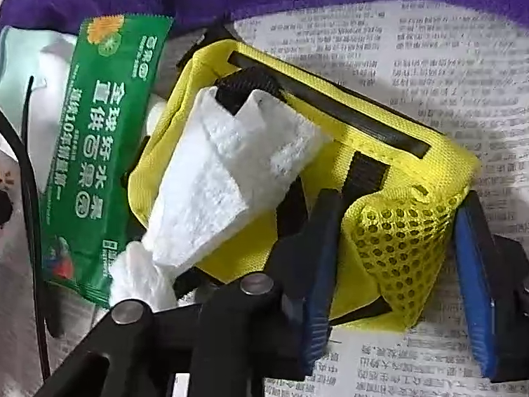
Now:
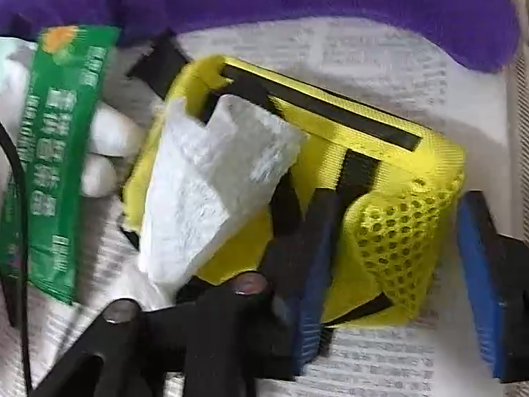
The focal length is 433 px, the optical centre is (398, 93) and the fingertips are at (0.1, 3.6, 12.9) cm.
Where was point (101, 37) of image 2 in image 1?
[151, 26]
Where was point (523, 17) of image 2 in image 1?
out of view
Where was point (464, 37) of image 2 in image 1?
out of view
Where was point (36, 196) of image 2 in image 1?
[81, 198]
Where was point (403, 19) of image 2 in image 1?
out of view
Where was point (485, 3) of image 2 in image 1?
out of view
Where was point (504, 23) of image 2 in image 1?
out of view
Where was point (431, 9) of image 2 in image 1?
out of view
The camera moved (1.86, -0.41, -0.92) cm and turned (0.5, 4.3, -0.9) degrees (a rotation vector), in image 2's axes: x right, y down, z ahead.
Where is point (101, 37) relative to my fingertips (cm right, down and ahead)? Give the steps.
Match in image 1: (151, 26)
Lens distortion: large, but it mostly cancels out here
With the camera's turn undone = (151, 26) rotated by (-0.5, -4.3, 0.9) degrees = (107, 22)
Shift in y = 22 − 37 = -15 px
Pixels from centre = 22 − 93 = -71 px
Depth = (focal length × move down − pixels from centre × move ahead) ÷ shift = (433 × (-0.41) − (-71) × (-0.92)) ÷ (-15) = (-177.53 − 65.32) ÷ (-15) = -242.85 ÷ (-15) = 16.2 cm
Right of the camera ≈ -13.5 cm
Down from the camera ≈ -2.5 cm
From the fingertips = (right, down, depth) − fingertips = (-13.5, -2.5, 16.2) − (0.1, 3.6, 12.9) = (-13.6, -6.1, 3.3) cm
Between the fingers? no
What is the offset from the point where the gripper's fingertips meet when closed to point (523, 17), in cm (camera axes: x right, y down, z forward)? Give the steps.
Match in image 1: out of view, so can't triangulate
Estimated depth ≈ 17.7 cm
Right of the camera ≈ 5.3 cm
Down from the camera ≈ -3.2 cm
From the fingertips = (right, down, depth) − fingertips = (5.3, -3.2, 17.7) − (0.1, 3.6, 12.9) = (5.2, -6.8, 4.8) cm
Between the fingers? no
